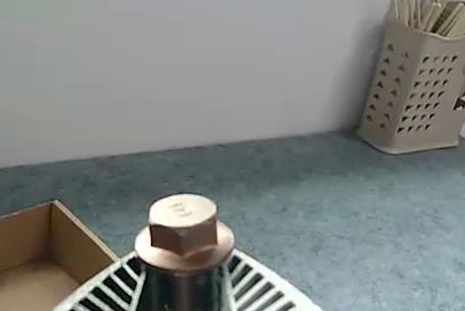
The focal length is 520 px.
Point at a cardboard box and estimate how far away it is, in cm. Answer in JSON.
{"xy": [15, 263], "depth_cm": 38.7}
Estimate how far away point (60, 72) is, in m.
0.485
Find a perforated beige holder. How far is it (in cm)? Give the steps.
Location: (428, 76)
Edge pixels: (411, 150), (442, 38)
Span in pixels = √((442 - 411)² + (150 - 38)²) = 116 px
Real span ≈ 14.7 cm
Distance from the camera = focal length × real span / span in pixels = 520 × 14.7 / 116 = 65.9 cm
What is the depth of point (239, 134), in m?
0.626
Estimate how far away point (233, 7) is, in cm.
53.3
